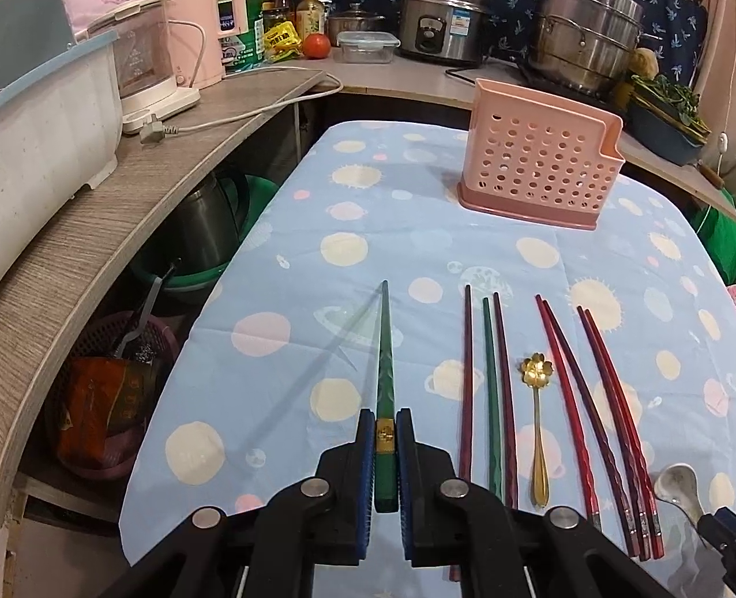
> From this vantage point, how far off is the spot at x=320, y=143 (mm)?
504 mm
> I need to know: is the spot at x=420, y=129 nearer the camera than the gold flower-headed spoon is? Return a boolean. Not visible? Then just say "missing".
False
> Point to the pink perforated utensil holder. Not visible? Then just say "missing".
x=540, y=166
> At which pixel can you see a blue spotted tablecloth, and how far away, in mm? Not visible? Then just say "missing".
x=292, y=275, 316 mm
